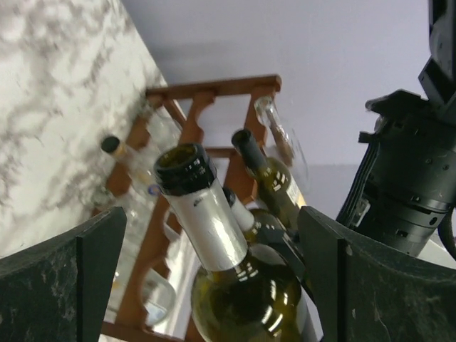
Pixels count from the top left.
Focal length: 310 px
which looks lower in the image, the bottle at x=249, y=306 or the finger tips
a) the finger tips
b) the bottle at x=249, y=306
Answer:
b
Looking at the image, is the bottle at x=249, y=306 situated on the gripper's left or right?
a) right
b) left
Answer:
a
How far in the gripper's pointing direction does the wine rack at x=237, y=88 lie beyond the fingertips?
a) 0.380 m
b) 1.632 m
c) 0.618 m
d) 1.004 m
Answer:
a
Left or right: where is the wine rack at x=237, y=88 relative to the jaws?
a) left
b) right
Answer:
b
